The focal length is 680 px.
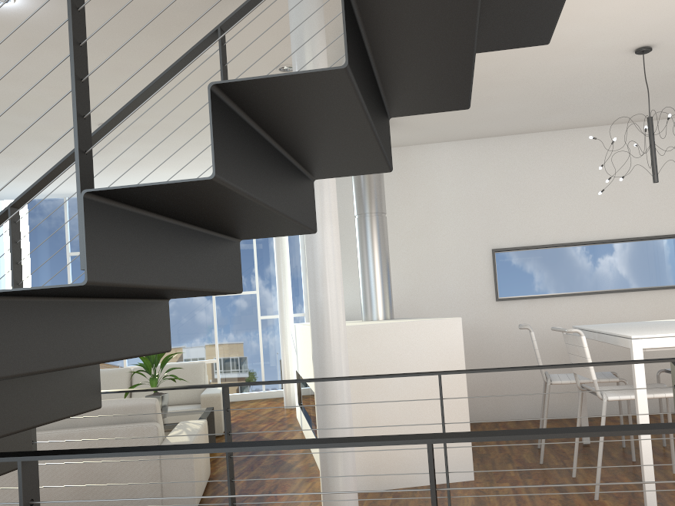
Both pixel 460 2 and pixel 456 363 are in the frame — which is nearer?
pixel 460 2

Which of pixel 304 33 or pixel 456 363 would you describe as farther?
pixel 456 363

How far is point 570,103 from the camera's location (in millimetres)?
4558

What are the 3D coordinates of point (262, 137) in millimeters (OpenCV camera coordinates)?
(-167, -257, 1536)

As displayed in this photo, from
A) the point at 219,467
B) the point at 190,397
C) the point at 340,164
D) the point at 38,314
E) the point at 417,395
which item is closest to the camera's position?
the point at 38,314

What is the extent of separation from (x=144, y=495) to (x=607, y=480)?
2240 millimetres

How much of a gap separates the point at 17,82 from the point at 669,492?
13.5 ft

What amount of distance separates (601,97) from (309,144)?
341 centimetres

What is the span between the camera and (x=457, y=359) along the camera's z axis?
11.5ft

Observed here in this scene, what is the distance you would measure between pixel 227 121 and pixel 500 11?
34.8 inches

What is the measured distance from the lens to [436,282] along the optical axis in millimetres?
5334

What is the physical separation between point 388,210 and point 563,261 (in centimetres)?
142

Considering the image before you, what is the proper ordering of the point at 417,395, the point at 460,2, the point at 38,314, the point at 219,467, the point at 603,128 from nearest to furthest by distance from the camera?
the point at 460,2
the point at 38,314
the point at 417,395
the point at 219,467
the point at 603,128

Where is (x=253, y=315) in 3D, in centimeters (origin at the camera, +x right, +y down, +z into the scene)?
(-96, 72, 781)

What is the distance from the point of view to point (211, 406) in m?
5.36

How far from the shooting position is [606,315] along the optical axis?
5.11 m

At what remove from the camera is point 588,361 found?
120 inches

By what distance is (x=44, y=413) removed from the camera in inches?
73.4

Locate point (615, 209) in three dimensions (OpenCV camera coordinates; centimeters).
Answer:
(211, -33, 516)

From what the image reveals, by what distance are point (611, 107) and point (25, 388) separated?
424 centimetres

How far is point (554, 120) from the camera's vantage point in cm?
499

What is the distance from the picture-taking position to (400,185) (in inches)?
214

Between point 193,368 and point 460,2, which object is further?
point 193,368
